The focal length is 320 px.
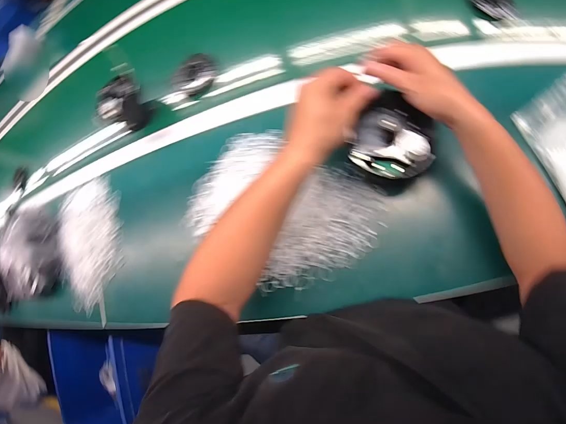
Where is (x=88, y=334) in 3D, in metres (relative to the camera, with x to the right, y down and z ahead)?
(-0.655, 0.410, 0.873)

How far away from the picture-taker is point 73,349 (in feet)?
2.82

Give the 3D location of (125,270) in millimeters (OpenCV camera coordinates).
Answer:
(-316, 115, 576)

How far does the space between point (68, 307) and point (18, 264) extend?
7.98 inches

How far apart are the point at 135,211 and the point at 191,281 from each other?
1.042 ft

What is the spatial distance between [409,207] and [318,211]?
133 mm

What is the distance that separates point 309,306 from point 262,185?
0.21m

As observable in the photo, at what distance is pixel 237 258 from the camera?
35.2cm

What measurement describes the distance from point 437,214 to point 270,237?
0.802 ft

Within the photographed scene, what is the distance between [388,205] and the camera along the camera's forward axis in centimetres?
44.3

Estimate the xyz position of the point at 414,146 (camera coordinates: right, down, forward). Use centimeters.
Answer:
(15.9, -8.0, 35.5)

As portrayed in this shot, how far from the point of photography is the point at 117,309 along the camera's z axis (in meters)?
0.57

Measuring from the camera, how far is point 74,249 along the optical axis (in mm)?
623

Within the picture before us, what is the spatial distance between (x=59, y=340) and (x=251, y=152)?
1.00 meters

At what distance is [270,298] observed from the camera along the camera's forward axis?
0.47 metres

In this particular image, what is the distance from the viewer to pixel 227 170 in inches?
20.52

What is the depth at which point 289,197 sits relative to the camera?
1.184ft

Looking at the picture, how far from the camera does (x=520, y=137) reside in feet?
1.28
